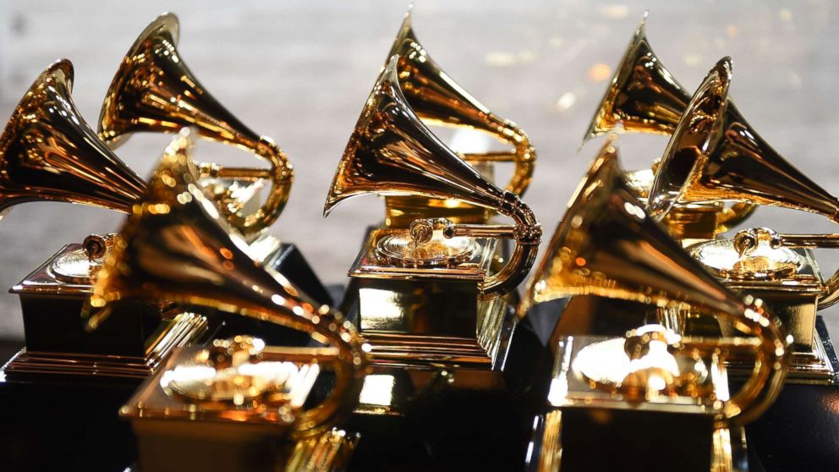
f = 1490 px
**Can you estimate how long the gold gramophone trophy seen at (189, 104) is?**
Probably 22.3 centimetres.

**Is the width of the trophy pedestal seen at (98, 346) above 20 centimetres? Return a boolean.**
false

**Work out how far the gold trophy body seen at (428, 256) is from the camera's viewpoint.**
Maybe 90.6 centimetres.

